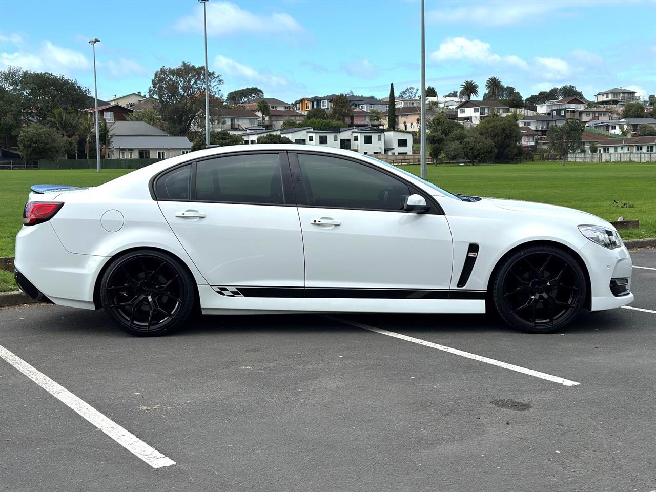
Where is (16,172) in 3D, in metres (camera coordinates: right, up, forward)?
(-28.31, 6.68, 65.50)

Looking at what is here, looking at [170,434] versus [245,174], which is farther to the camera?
[245,174]

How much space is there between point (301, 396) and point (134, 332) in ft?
6.85

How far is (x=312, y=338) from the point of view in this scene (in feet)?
19.4

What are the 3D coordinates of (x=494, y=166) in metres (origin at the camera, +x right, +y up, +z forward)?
(18.27, 8.75, 79.25)

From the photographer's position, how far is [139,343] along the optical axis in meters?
5.82

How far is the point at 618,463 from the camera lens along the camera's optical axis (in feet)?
11.2

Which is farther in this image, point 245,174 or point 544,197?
point 544,197

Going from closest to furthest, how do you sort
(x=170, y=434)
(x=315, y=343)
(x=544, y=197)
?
(x=170, y=434)
(x=315, y=343)
(x=544, y=197)

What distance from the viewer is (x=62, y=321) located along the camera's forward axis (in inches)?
260

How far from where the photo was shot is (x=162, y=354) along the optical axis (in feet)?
18.0

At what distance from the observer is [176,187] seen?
19.9 feet

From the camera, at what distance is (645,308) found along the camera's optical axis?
7020 millimetres

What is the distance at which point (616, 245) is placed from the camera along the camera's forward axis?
6133mm

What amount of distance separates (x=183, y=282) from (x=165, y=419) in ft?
6.47

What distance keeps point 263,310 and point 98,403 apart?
73.0 inches

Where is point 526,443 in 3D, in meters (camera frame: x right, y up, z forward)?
(1.01, -1.01, 3.68)

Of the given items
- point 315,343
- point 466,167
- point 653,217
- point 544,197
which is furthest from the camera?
point 466,167

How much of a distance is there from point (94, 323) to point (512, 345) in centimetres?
368

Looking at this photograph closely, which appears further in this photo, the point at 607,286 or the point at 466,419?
the point at 607,286

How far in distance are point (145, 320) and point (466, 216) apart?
2787 mm

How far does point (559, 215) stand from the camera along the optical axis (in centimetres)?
610

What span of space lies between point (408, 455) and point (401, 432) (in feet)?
1.00
